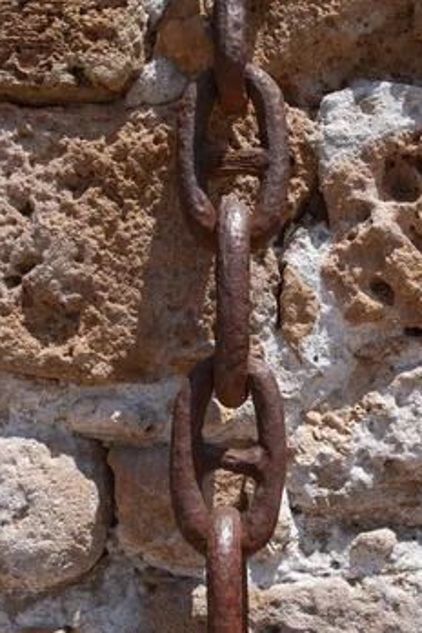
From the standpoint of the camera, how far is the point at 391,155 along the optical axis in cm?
104

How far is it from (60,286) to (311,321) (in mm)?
295

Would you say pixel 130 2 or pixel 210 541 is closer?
pixel 210 541

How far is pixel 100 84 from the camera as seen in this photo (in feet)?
3.46

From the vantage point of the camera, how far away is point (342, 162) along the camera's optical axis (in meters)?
1.03

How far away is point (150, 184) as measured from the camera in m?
1.05

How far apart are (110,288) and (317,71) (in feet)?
1.18

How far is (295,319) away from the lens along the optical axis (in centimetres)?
103

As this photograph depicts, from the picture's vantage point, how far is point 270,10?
106 cm

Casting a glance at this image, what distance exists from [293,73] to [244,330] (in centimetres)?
39

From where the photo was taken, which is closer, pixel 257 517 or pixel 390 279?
pixel 257 517

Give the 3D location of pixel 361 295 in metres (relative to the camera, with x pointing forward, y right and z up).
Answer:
(1.01, 0.17, 0.02)

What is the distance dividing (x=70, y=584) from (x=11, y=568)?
75 mm

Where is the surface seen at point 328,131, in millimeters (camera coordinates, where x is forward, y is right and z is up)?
(1046, 138, 217)

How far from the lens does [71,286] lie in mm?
1038

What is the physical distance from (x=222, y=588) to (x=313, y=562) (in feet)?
0.85

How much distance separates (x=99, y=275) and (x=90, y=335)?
71 mm

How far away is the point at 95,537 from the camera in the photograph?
3.37ft

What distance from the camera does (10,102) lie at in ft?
3.53

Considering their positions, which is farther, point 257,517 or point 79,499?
point 79,499

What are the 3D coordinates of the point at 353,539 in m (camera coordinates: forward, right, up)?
(1.01, 0.17, -0.26)
